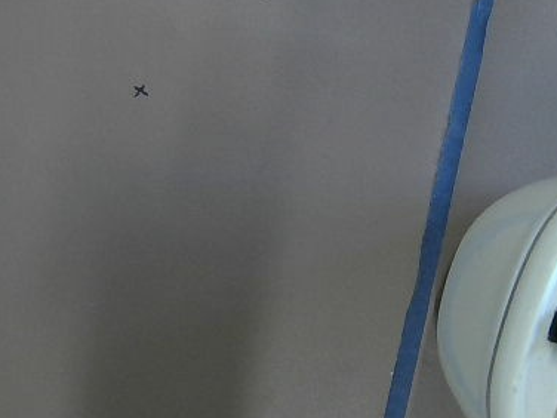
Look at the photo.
Query: Estimate how far from the lens the point at [356, 289] is.
(A) 36.6 centimeters
(B) 57.1 centimeters
Result: A
Query: Camera-to-point at [138, 245] range?
(A) 36.9 centimeters
(B) 68.9 centimeters
(C) 128.6 centimeters
Result: A
Query: distance the point at [356, 289] and the point at [431, 314]
(A) 4.1 centimeters
(B) 17.3 centimeters
(C) 8.4 centimeters
(D) 2.0 centimeters
Result: A
